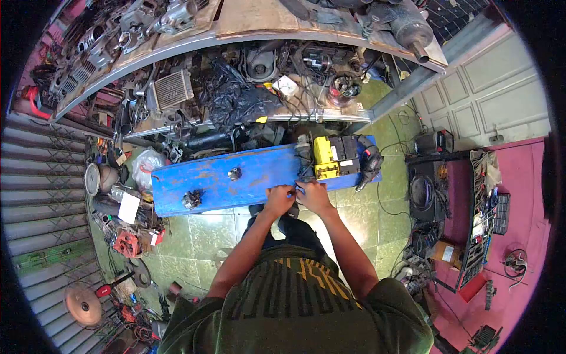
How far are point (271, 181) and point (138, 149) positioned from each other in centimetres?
132.2

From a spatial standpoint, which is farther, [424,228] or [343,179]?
[424,228]

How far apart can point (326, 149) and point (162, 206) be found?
90.0 cm

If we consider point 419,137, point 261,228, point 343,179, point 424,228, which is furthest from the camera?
point 419,137

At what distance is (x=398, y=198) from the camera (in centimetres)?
138.3

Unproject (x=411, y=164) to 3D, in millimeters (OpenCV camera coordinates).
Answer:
(1180, -115, 1293)

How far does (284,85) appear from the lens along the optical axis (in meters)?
0.81

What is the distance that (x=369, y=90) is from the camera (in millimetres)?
1400

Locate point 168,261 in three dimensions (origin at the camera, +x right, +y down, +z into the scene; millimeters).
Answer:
(-988, 754, 1297)

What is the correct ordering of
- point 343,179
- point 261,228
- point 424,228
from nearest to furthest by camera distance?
point 261,228
point 343,179
point 424,228

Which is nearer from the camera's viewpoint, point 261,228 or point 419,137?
point 261,228

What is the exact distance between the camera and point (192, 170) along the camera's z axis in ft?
2.85

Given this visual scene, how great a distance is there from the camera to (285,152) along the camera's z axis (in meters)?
0.88

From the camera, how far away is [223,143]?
1.26 metres

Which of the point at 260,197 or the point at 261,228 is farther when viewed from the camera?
the point at 260,197

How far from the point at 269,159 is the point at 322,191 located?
1.350ft

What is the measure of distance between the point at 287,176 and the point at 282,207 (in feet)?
1.23

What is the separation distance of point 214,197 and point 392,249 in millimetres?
1547

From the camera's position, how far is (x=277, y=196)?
534mm

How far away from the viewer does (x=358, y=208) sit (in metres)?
1.37

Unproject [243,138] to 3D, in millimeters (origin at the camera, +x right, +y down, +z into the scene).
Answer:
(-235, -262, 1193)

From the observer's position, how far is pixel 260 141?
118.7cm

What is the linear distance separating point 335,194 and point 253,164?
74.8 cm
